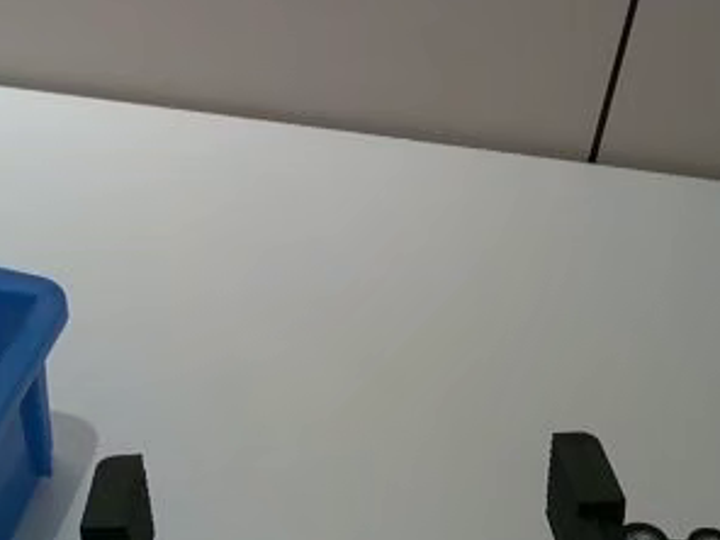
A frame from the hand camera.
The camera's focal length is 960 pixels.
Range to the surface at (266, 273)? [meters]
0.447 meters
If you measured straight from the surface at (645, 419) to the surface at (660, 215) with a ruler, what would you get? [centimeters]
16.2 centimeters
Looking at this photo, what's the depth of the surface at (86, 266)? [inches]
17.3 inches
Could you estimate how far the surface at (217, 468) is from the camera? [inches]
13.9 inches
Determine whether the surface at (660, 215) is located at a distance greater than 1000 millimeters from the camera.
No
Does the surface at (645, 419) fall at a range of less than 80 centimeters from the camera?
Yes
